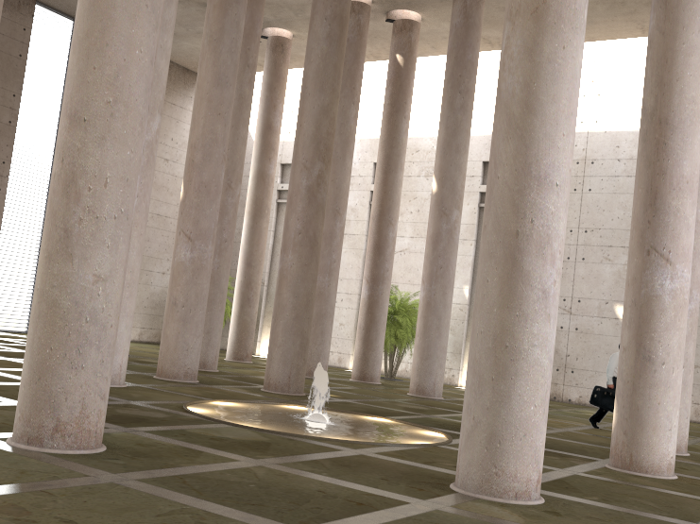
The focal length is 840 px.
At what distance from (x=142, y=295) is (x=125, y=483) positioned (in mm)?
24771

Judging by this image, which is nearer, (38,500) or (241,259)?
(38,500)

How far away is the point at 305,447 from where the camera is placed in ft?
31.2

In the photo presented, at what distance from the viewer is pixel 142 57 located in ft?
25.4

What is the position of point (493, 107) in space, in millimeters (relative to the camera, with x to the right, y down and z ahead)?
(4699, -5080, 27599)

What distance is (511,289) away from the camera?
309 inches

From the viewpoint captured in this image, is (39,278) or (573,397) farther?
(573,397)

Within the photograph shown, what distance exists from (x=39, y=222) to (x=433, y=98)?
13.8 meters

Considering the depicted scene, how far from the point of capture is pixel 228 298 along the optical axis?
3250 cm

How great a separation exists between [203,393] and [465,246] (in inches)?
585

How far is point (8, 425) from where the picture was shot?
8.41m

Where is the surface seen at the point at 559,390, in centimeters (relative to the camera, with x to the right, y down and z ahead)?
(625, 383, 2524)

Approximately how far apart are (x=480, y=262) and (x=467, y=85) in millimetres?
13306

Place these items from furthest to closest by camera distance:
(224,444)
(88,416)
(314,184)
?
(314,184), (224,444), (88,416)

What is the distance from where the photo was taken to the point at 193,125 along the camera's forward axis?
16.5 meters

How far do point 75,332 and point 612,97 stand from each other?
21670mm

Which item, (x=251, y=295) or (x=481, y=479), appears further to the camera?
(x=251, y=295)

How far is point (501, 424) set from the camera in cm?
775

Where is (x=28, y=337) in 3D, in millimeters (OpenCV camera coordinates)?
(-2914, 686, 7512)

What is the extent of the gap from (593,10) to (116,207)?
18.1 metres

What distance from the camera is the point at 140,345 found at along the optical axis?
93.1 ft

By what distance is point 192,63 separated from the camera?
3106 cm

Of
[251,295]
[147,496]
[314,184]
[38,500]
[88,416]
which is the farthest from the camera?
[251,295]
